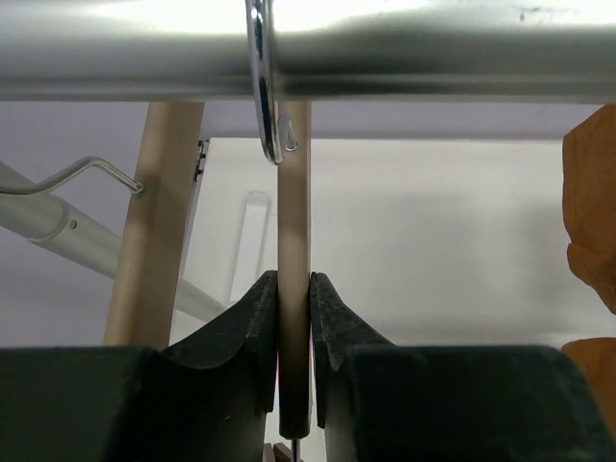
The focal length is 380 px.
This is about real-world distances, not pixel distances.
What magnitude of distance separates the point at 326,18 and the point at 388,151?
510 mm

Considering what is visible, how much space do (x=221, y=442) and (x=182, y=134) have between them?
0.116 m

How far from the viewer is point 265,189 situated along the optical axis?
557 mm

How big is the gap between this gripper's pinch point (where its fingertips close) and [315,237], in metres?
0.377

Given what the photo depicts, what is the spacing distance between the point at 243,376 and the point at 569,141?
397 millimetres

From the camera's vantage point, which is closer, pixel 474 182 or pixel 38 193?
pixel 38 193

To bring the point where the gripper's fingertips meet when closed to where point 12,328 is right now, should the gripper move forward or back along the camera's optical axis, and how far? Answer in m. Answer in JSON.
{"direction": "forward", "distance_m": 0.156}

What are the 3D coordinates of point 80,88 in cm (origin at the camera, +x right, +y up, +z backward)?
(-5.0, 3.2, -8.1)

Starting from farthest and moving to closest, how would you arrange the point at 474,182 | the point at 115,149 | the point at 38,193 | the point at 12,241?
the point at 474,182, the point at 115,149, the point at 12,241, the point at 38,193

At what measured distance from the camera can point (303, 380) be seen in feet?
0.377

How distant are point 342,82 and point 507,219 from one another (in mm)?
501

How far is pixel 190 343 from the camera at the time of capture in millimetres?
80

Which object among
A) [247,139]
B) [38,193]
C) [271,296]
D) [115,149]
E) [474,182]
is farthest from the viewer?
[247,139]

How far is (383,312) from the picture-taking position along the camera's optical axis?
1.580ft

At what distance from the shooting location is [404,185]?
537 mm

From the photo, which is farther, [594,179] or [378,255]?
[378,255]

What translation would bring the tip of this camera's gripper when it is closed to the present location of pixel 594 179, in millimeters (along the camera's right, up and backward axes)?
(246, 64, -166)

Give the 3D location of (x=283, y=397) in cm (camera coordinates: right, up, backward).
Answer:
(-0.8, -4.9, -11.4)

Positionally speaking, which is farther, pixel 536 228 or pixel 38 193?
pixel 536 228

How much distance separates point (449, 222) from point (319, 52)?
479 millimetres

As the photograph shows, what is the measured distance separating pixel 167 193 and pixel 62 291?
29.1 centimetres

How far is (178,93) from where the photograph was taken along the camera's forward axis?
8.1 cm

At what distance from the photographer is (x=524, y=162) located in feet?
1.733

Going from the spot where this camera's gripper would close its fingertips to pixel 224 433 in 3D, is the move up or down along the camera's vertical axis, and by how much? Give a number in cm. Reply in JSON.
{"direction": "down", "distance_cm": 1.7}

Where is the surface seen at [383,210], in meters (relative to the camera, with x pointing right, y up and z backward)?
(0.102, 0.037, -0.528)

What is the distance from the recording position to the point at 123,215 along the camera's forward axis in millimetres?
447

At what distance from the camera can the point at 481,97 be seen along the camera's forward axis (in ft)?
0.248
